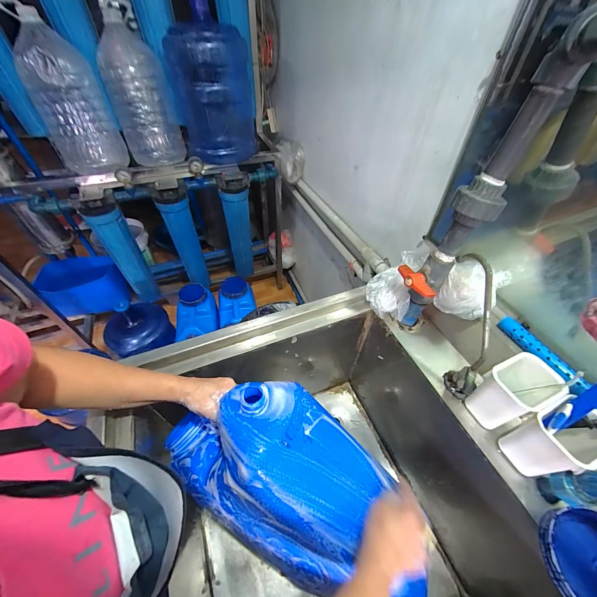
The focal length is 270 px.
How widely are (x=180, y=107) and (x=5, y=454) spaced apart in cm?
127.2

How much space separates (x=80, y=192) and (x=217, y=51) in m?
0.706

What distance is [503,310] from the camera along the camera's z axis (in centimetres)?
52.6

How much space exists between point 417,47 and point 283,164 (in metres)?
0.668

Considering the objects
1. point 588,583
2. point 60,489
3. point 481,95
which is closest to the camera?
point 60,489

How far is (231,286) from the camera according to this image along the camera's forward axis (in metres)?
1.322

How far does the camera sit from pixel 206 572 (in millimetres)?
624

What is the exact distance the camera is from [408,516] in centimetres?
36.6

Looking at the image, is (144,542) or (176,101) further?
(176,101)

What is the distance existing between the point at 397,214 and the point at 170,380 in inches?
27.56

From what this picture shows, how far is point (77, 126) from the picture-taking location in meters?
0.903

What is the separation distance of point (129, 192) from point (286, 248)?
906mm

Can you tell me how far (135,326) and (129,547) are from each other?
3.580ft

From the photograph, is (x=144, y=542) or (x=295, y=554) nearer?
(x=144, y=542)

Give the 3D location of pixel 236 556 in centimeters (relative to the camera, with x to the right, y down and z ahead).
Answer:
(-14.6, 61.2, 64.1)

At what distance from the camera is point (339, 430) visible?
441 mm

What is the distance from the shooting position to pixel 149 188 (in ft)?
3.440

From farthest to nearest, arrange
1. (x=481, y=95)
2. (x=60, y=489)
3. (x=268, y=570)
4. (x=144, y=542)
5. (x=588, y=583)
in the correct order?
(x=268, y=570) → (x=481, y=95) → (x=588, y=583) → (x=144, y=542) → (x=60, y=489)

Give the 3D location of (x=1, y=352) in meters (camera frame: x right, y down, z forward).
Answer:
(-0.251, 0.046, 0.230)

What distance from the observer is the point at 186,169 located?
1.081m

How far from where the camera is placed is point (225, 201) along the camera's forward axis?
46.25 inches

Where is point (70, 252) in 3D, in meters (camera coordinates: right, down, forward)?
(-1.173, -0.239, 1.401)
